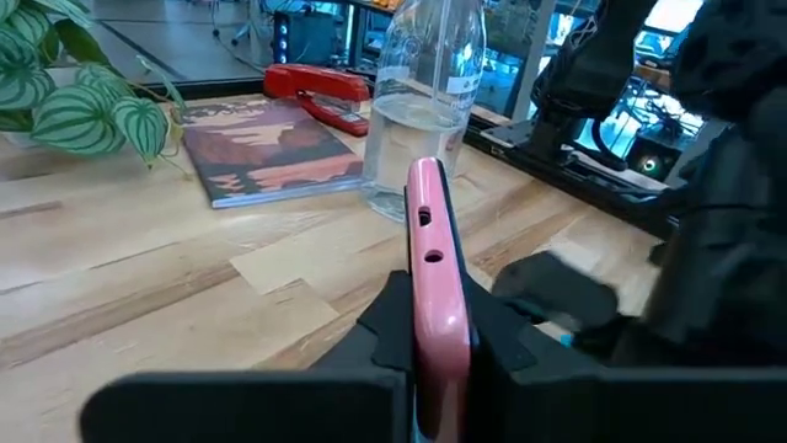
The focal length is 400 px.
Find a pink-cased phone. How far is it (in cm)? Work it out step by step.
Pixel: (438, 294)
Opposite edges: (415, 301), (464, 299)
Size in the image = √((464 − 415)² + (301 − 299)²) = 49 px
Physical size ≈ 1.0 cm
Distance = focal length × physical size / size in the image = 400 × 1.0 / 49 = 8.2 cm
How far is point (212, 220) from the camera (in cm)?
31.5
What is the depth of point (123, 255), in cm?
26.9
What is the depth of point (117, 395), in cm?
3.5
